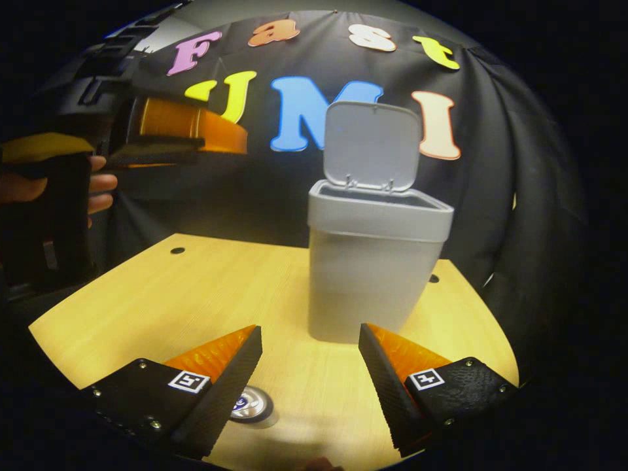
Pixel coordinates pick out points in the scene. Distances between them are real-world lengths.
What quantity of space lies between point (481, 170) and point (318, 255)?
70.6 centimetres

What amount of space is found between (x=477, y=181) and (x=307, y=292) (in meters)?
0.702

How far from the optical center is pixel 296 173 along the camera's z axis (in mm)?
601

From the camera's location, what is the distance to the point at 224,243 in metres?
0.687

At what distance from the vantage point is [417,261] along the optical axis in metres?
0.244

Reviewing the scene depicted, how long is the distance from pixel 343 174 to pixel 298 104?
34.8 centimetres

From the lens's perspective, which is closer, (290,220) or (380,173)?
(380,173)

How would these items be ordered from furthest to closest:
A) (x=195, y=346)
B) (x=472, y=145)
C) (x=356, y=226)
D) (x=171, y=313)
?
(x=472, y=145)
(x=171, y=313)
(x=195, y=346)
(x=356, y=226)

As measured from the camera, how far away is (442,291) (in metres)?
0.501

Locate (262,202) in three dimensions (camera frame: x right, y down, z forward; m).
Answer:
(-0.165, -0.121, 0.650)

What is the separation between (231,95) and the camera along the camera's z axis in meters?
0.503

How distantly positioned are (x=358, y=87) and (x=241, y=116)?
378mm

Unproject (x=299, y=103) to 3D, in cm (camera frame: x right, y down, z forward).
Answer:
(-4.4, -45.1, 50.7)

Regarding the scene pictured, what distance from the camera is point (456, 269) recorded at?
2.040ft

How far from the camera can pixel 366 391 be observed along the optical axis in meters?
0.222

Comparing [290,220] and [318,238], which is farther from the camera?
[290,220]

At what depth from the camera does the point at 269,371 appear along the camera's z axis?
25.5 cm

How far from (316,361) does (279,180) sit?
0.550 m

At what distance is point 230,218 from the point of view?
685mm

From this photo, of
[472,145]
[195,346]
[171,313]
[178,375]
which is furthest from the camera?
[472,145]

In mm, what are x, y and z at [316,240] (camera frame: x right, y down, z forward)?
(3, 7, 258)

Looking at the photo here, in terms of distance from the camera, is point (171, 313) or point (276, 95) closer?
point (171, 313)

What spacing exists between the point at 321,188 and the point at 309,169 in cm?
25.2
